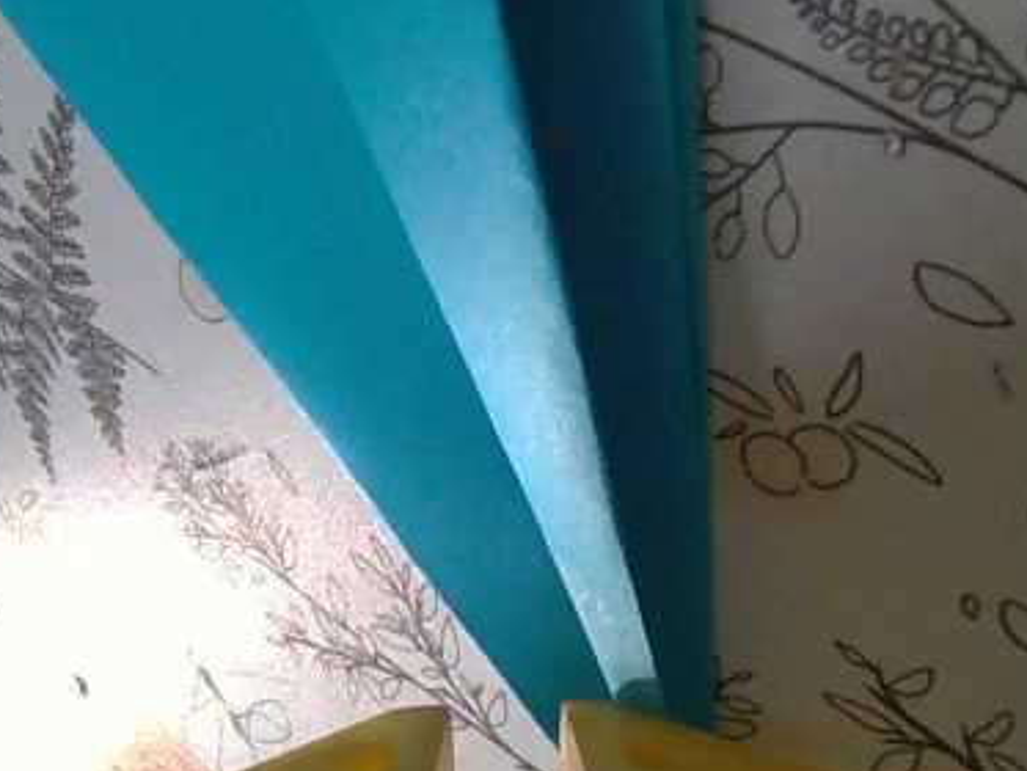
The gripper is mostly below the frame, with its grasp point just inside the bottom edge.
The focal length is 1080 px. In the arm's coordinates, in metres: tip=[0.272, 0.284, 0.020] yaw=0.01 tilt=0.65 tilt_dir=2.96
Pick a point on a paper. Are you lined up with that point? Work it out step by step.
Paper: at (323, 17)
Spot straight below the gripper: (548, 718)
Gap right in the picture ≈ -0.020 m
Gap up in the picture ≈ 0.061 m
Picture right, in the arm's axes = (cos(yaw), sin(yaw)) = (cos(0.01), sin(0.01)) = (1.000, 0.010)
Picture up, in the arm's axes = (-sin(yaw), cos(yaw)) = (-0.010, 1.000)
Move = gap right × picture right + gap up × picture up = -0.020 × (1.000, 0.010) + 0.061 × (-0.010, 1.000) = (-0.021, 0.061) m
Target = tip + move = (0.272, 0.284) + (-0.021, 0.061) = (0.251, 0.345) m
Length of the move = √((-0.021)² + 0.061²) = 0.065 m
Lined up (within 0.02 m)? 0.065 ≥ 0.02, so no
